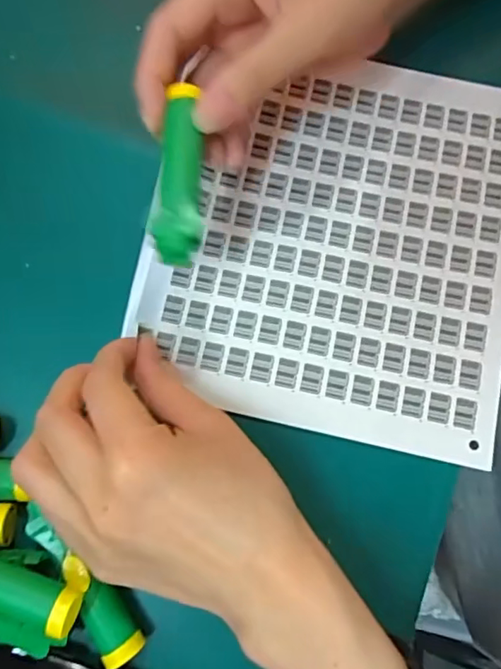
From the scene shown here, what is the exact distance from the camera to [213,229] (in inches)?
11.41

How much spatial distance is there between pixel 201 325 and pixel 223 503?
105mm

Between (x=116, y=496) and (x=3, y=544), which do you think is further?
(x=3, y=544)

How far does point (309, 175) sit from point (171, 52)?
0.101 m

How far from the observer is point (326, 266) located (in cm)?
28.8

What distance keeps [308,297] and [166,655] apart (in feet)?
0.609

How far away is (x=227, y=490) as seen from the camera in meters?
0.204

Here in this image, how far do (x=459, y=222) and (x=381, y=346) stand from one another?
82 millimetres

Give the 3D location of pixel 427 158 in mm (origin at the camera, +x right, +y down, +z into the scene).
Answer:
(98, -98, 300)

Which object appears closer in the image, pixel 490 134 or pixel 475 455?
pixel 475 455

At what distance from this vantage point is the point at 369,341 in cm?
28.2

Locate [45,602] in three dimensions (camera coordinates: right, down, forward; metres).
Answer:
(-0.085, 0.111, 0.223)

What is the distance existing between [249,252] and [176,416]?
0.329 ft

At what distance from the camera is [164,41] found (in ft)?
0.751

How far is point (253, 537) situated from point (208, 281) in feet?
0.438

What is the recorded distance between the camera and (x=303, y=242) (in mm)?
289

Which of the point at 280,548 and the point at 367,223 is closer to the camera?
the point at 280,548

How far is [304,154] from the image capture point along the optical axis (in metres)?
0.298

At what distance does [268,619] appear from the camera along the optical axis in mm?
211

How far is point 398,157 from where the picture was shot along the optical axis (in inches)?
11.79

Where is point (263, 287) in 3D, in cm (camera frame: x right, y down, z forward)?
(0.6, -2.5, 28.5)

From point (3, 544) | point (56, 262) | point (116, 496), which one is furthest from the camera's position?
point (56, 262)

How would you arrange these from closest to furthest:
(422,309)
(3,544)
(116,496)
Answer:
(116,496) → (3,544) → (422,309)
